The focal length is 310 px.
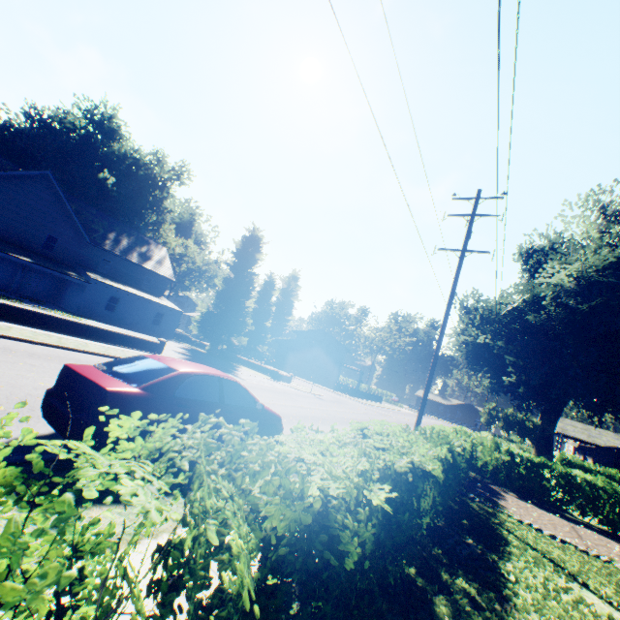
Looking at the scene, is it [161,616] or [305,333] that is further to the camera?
[305,333]

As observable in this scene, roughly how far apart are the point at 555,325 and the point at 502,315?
3.70 meters

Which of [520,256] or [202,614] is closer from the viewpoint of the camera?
[202,614]

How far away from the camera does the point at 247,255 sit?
36125 millimetres

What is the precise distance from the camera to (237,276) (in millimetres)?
34500

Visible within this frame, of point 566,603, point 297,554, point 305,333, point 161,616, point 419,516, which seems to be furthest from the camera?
point 305,333

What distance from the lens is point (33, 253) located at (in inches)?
1085

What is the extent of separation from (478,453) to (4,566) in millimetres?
17358

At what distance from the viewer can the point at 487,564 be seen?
18.5ft

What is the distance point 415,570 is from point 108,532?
186 inches

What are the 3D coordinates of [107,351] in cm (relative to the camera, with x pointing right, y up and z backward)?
(-893, -181, -1363)

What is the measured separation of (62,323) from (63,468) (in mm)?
13275

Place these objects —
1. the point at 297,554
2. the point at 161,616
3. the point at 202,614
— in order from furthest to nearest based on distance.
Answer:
1. the point at 297,554
2. the point at 202,614
3. the point at 161,616

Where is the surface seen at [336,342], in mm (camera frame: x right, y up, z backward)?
(5492, -6690, -63906)

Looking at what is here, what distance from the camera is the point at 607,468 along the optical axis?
1458 inches

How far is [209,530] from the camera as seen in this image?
3.53ft

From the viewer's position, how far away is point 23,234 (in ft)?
90.6

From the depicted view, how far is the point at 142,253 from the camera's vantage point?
38.0 metres

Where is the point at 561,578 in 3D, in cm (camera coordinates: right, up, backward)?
(505, -540, -622)

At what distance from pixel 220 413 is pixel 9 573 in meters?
4.72

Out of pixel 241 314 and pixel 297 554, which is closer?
pixel 297 554

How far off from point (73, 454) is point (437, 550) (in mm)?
6235

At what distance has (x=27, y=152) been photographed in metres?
36.9
